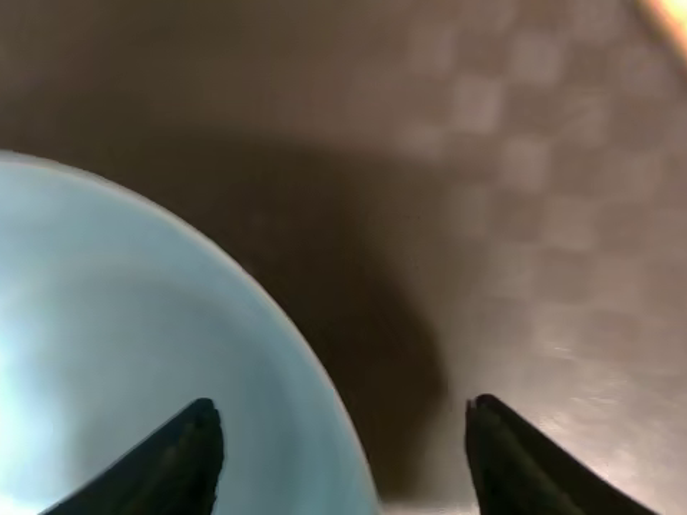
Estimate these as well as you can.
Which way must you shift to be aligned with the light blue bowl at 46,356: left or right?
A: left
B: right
A

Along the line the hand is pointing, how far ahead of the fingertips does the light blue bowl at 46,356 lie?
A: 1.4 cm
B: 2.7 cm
A

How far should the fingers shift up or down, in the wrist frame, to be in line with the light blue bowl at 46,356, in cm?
up: 0.6 cm

